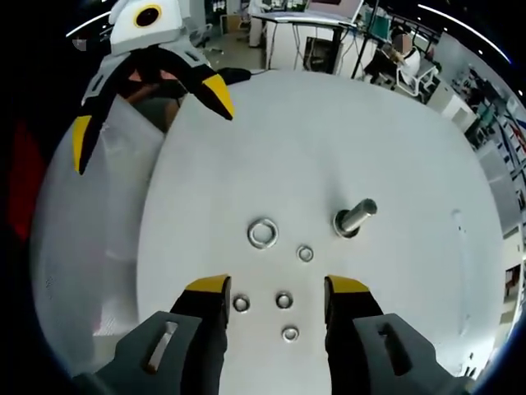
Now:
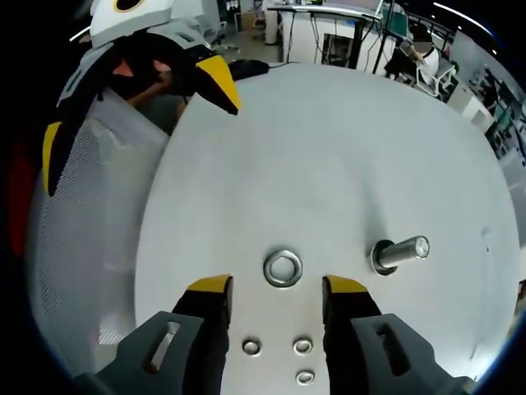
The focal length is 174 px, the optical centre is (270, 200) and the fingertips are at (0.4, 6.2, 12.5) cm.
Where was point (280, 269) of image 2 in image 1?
[260, 234]
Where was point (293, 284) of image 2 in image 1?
[272, 245]
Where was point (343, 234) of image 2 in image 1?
[311, 206]
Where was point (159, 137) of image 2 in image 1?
[156, 135]
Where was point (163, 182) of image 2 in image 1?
[162, 176]
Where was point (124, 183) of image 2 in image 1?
[126, 176]
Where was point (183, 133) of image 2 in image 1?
[178, 132]
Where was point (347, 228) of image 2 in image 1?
[313, 202]
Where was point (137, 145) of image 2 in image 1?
[138, 142]
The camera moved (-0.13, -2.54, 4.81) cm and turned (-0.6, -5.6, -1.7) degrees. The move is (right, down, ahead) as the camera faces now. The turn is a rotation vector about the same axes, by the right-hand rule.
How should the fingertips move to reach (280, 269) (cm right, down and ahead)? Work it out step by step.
Same point in image 1: (260, 234)
Lens distortion: too large to triangulate
Depth ≈ 14.8 cm
Right of the camera ≈ 0.9 cm
Down from the camera ≈ 6.2 cm
From the fingertips = (right, down, depth) - fingertips = (0.9, 6.2, 14.8) - (0.4, 6.2, 12.5) = (0.5, 0.0, 2.3) cm
Between the fingers? no
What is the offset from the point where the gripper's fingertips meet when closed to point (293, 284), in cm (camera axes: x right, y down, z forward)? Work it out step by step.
Same point in image 1: (272, 245)
Lens distortion: too large to triangulate
Depth ≈ 14.1 cm
Right of the camera ≈ 2.1 cm
Down from the camera ≈ 7.4 cm
From the fingertips = (right, down, depth) - fingertips = (2.1, 7.4, 14.1) - (0.4, 6.2, 12.5) = (1.7, 1.2, 1.6) cm
Between the fingers? no
